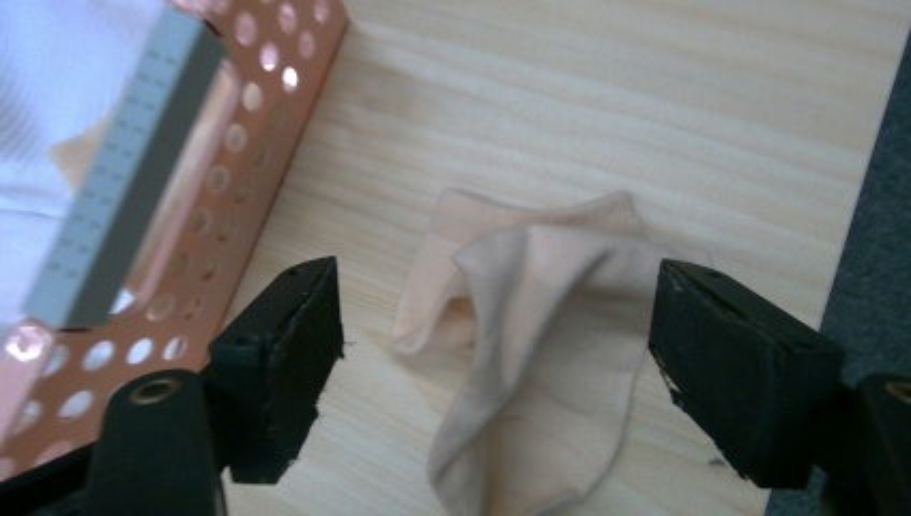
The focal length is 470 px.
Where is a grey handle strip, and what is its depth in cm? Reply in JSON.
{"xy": [119, 183], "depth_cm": 10.5}
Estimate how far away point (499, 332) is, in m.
0.16
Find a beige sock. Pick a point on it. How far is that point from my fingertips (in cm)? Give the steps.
Where the fingertips would meet: pixel (491, 284), depth ≈ 11.2 cm
Beige sock: pixel (538, 355), depth ≈ 16.4 cm
Ahead = object depth - fingertip depth = 16.4 - 11.2 = 5.2 cm
Right of the fingertips ≈ 2.0 cm
Down from the fingertips ≈ 2.8 cm
Total distance = sqrt(ahead^2 + right^2 + down^2) = sqrt(5.2^2 + 2.0^2 + 2.8^2) = 6.2 cm
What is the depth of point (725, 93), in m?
0.17
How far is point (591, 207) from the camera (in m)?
0.17
